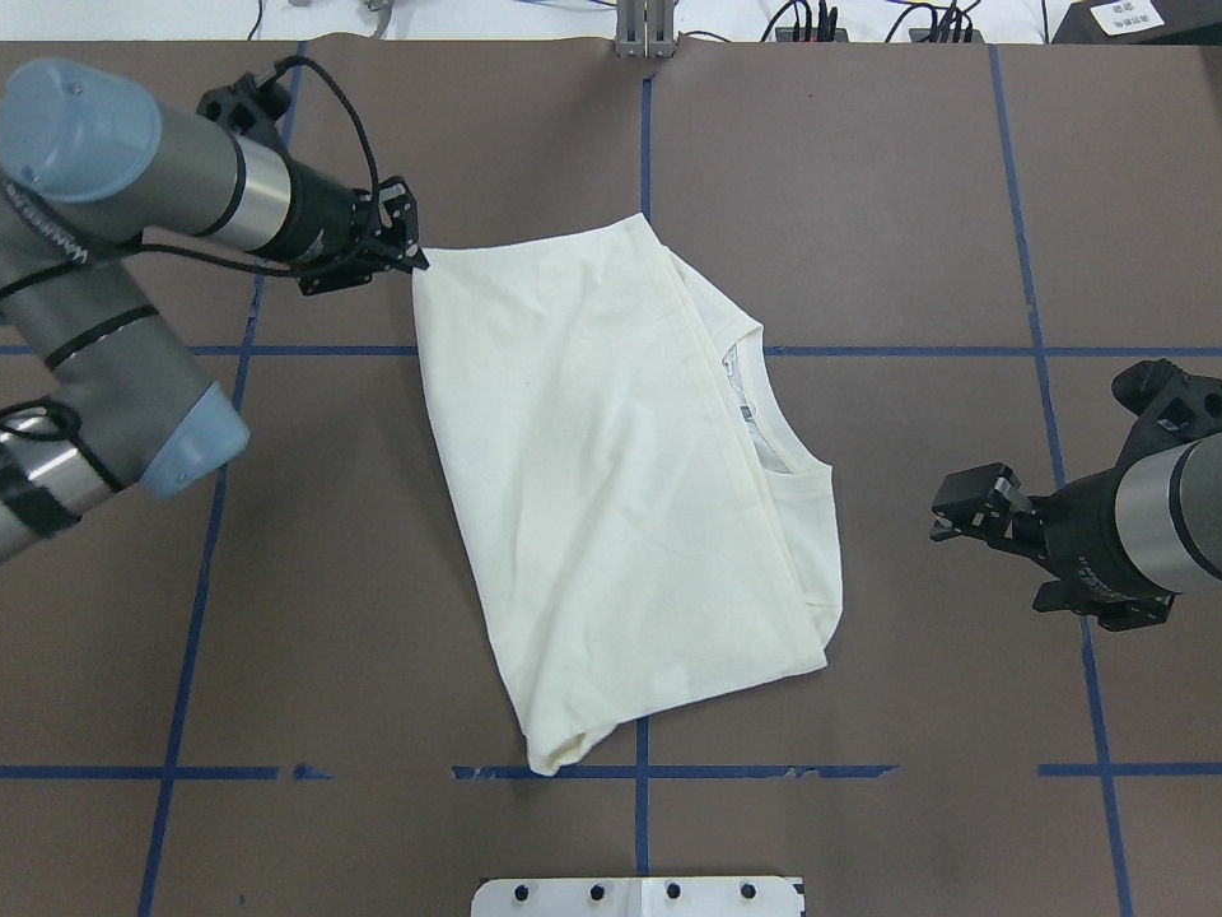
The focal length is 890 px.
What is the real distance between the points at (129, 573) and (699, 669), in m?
0.53
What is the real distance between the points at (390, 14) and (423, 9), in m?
0.04
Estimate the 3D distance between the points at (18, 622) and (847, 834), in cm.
75.0
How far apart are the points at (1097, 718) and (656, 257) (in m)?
0.60
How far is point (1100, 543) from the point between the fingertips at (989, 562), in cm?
16.3
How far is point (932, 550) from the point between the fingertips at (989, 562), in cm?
18.7
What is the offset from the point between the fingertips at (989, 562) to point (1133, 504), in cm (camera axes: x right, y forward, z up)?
0.5, -18.8, 5.1
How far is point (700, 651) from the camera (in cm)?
78.4
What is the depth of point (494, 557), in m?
0.79
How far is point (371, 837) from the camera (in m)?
0.74
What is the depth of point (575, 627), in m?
0.76
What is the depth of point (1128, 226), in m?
0.96
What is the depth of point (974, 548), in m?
0.83
